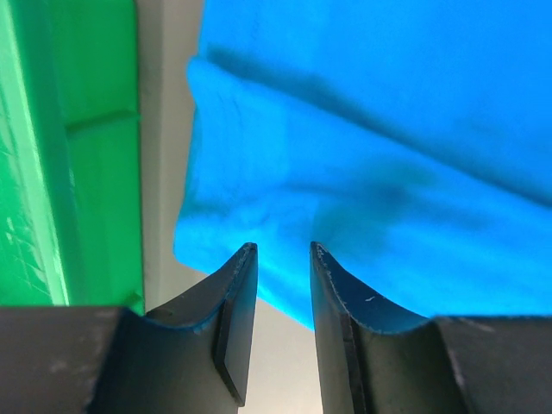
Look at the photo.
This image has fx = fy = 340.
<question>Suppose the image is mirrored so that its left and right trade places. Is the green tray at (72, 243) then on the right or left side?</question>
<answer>Right</answer>
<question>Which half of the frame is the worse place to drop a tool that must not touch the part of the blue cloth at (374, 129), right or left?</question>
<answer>Right</answer>
